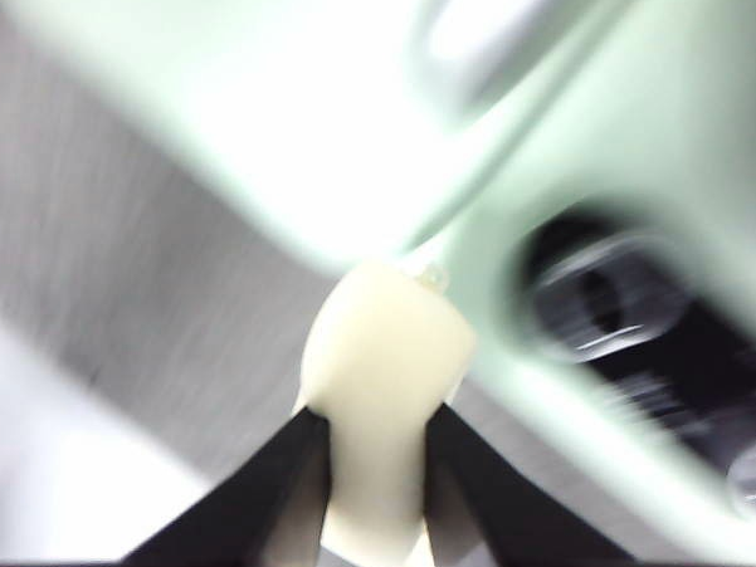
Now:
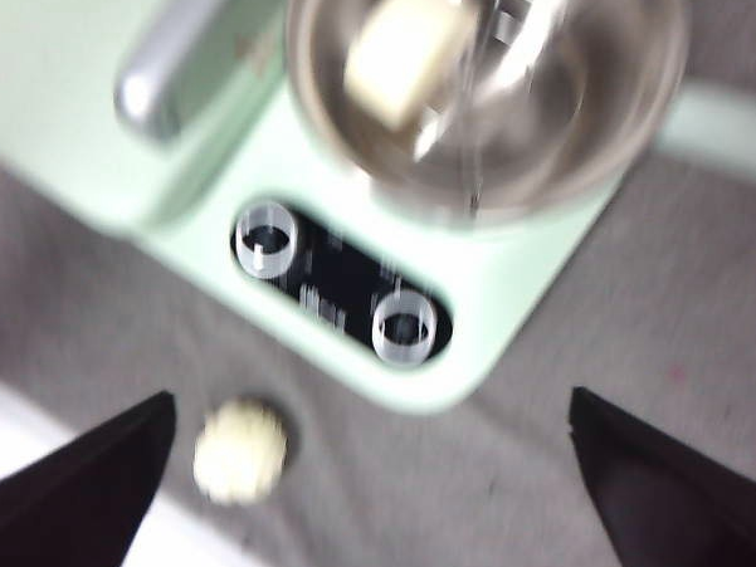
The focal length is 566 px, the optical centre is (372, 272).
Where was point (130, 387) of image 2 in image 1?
hidden
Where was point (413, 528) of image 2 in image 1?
out of view
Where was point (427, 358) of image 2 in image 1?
out of view
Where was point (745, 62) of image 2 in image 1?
out of view
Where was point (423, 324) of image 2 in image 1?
out of view
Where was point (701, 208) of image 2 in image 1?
out of view
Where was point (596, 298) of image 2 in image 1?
out of view
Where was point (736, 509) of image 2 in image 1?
on the gripper
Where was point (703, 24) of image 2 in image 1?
out of view
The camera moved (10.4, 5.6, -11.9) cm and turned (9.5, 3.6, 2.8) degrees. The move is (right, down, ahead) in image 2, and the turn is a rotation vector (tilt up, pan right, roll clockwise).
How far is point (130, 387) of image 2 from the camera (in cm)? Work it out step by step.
Match in image 1: hidden, so can't triangulate
Depth by eye ≈ 37.3 cm
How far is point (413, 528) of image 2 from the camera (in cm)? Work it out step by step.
Match in image 1: out of view, so can't triangulate
Depth by eye ≈ 35.5 cm
